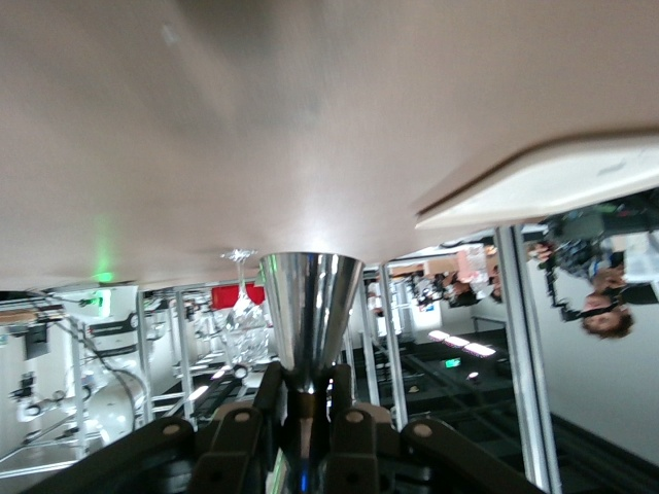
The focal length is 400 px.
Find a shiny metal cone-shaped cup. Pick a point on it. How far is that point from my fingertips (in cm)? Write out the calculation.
Where the fingertips would meet: pixel (307, 402), depth ≈ 16.4 cm
Shiny metal cone-shaped cup: pixel (310, 287), depth ≈ 13.6 cm
Forward = object depth - fingertip depth = 13.6 - 16.4 = -2.8 cm
Right of the fingertips ≈ 0.3 cm
Down from the fingertips ≈ -5.0 cm
Distance = √(forward² + right² + down²) = √((-2.8)² + 0.3² + (-5.0)²) = 5.7 cm
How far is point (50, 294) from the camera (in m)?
1.15
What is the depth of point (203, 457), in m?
0.09
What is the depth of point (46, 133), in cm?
17.0
